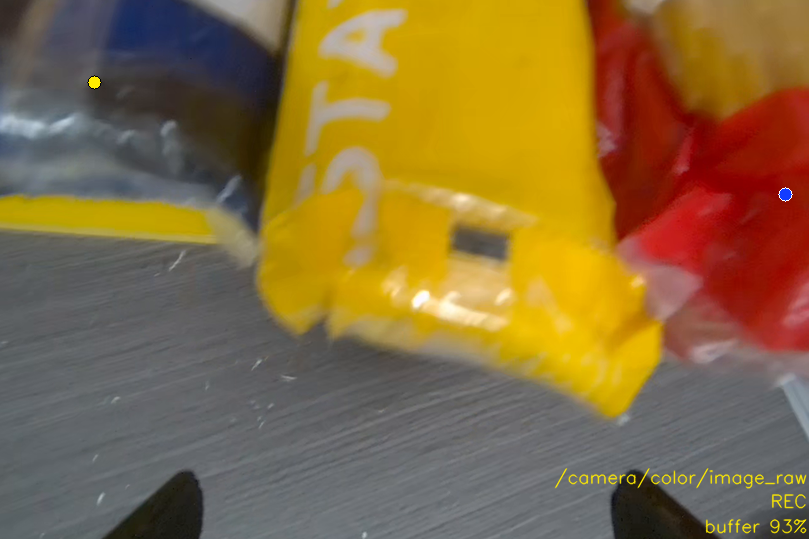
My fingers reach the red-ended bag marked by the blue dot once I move 7 cm right, 6 cm up and 1 cm forward.
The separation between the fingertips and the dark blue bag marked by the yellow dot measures 10 cm.
